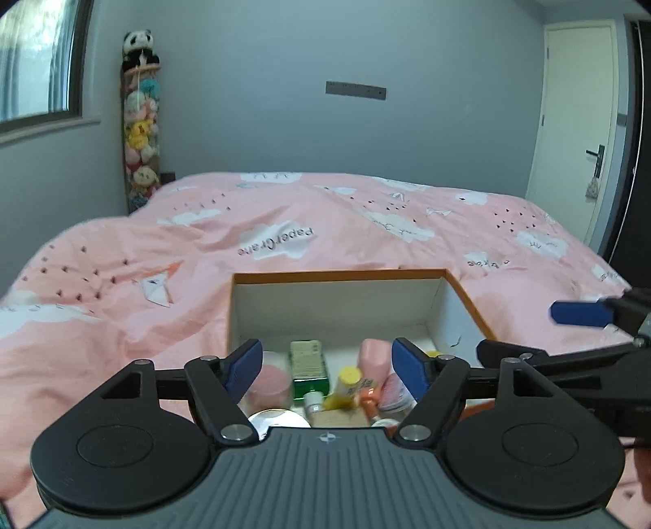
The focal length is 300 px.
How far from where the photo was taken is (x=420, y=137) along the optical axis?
2.061 metres

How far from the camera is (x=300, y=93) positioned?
6.060 ft

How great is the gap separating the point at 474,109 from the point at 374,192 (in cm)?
162.6

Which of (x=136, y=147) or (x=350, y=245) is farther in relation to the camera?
(x=136, y=147)

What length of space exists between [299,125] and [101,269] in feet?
5.980

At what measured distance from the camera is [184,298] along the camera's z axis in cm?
46.1

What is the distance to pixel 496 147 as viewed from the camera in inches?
83.52

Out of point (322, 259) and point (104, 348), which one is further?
point (322, 259)

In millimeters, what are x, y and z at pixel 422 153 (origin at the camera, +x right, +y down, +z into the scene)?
(727, -904, 2123)

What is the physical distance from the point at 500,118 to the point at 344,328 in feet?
8.188

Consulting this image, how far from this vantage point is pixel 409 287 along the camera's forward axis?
1.405ft

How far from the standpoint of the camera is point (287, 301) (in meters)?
0.401

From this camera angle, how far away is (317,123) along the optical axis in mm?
1964

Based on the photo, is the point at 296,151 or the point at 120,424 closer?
the point at 120,424

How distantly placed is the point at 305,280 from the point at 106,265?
41.4 cm

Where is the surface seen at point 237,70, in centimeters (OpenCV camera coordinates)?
(-62.7, -139.6, 170.6)

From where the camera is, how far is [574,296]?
0.417 metres

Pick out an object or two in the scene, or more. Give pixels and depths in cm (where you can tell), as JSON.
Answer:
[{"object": "yellow tube", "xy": [346, 387], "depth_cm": 29.7}, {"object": "white door", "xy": [574, 134]}, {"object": "orange-rimmed cardboard box", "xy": [338, 276], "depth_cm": 39.2}, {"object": "green bottle", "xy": [309, 368], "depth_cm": 36.3}, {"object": "pink duvet", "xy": [285, 228], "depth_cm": 68.3}]
